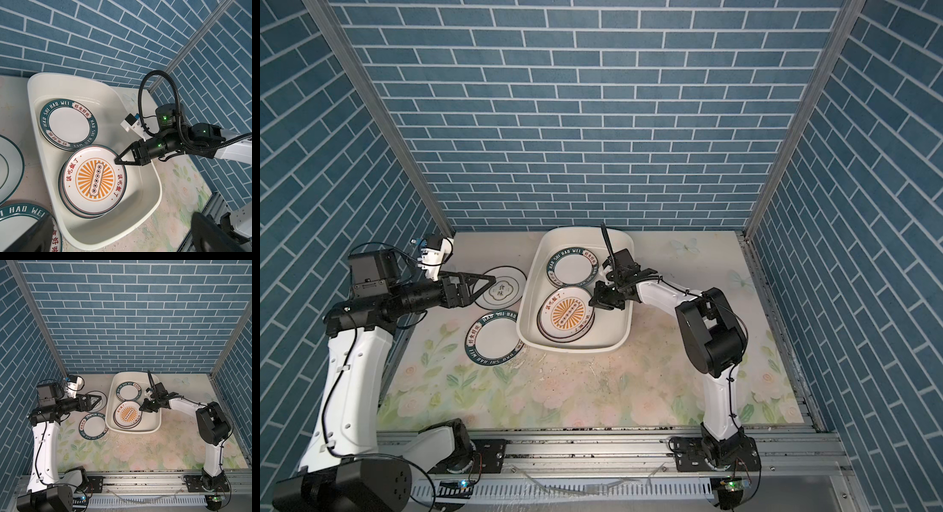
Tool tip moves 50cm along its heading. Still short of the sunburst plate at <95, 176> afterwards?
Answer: no
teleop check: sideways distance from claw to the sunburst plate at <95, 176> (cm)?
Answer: left: 7.0cm
